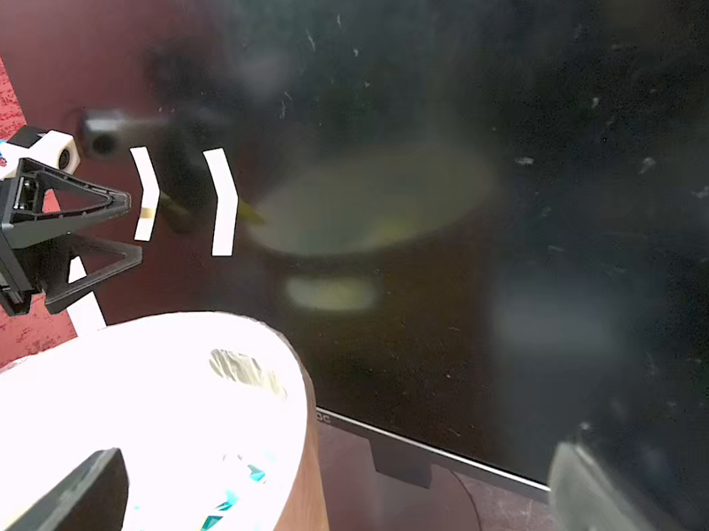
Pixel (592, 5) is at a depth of 18.4cm.
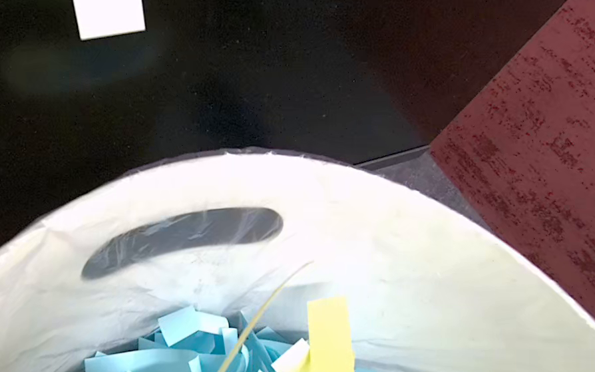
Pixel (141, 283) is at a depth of 19.0cm.
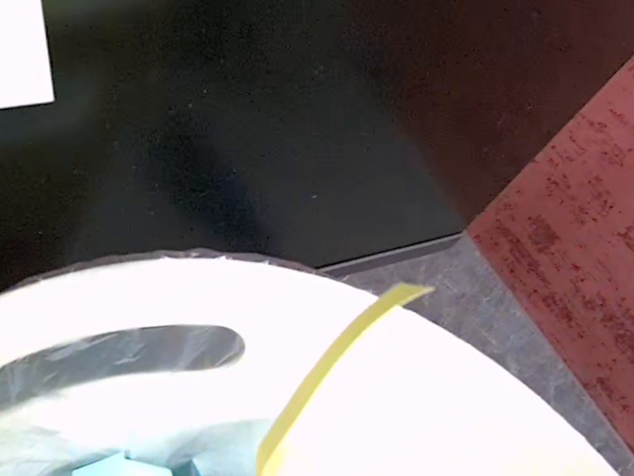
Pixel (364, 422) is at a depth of 22.6cm.
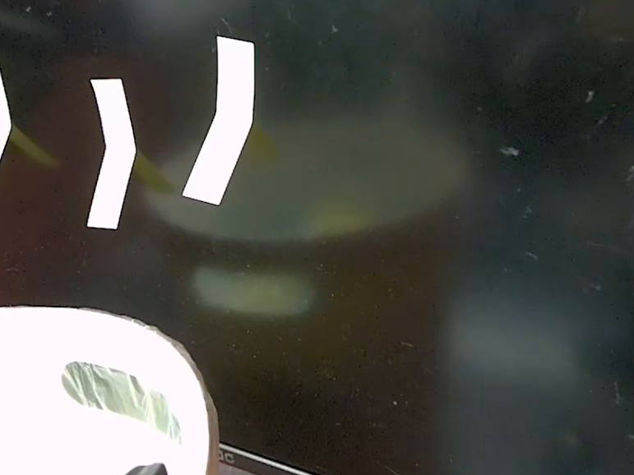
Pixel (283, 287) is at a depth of 31.1cm.
